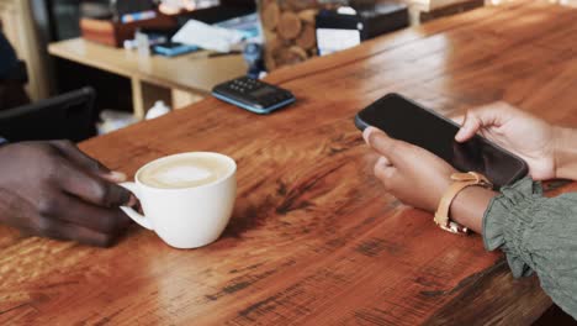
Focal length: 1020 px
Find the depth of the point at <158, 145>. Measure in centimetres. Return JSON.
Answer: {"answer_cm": 102.0}
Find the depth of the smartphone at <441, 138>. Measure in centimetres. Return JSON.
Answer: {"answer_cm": 97.1}
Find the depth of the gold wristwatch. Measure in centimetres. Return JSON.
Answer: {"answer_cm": 87.0}
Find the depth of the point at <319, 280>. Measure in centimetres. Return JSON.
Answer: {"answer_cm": 79.4}
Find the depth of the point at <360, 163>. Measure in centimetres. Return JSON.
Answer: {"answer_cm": 98.9}
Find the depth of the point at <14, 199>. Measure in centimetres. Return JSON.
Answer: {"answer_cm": 85.7}
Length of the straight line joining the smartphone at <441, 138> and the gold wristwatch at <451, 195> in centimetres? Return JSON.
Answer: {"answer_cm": 11.3}
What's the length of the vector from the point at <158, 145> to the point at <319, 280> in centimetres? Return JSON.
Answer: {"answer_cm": 29.5}
